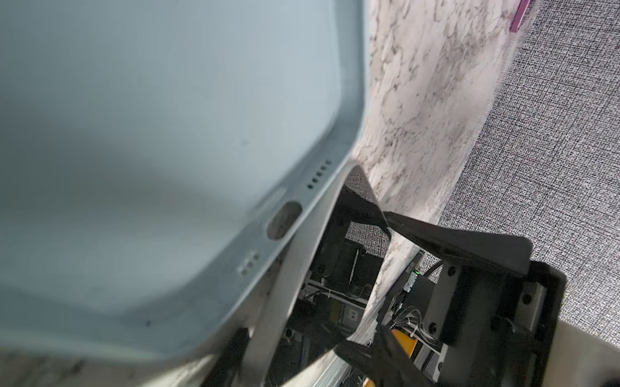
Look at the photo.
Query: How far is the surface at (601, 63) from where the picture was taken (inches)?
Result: About 21.1 in.
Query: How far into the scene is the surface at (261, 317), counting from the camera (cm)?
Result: About 8.4 cm.
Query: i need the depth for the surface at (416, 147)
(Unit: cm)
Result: About 18.9 cm.
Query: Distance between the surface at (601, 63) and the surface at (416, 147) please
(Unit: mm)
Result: About 637 mm.
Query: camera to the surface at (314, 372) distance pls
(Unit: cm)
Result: About 22.3 cm.
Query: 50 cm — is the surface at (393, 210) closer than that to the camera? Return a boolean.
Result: True
